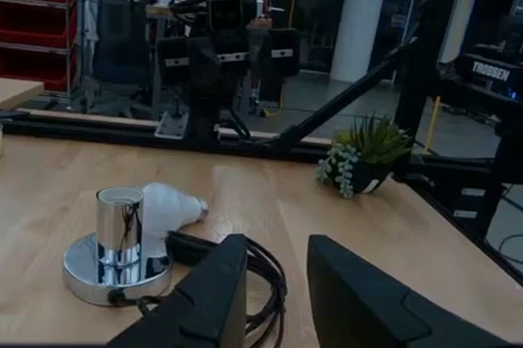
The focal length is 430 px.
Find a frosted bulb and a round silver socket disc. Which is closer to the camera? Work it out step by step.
Frosted bulb: at (172, 209), depth ~ 45.5 cm
Round silver socket disc: at (93, 279), depth ~ 38.1 cm
Compare the depths: 38.1 < 45.5
Closer: round silver socket disc
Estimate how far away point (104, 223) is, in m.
0.376
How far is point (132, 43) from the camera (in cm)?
266.8
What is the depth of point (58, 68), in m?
2.361
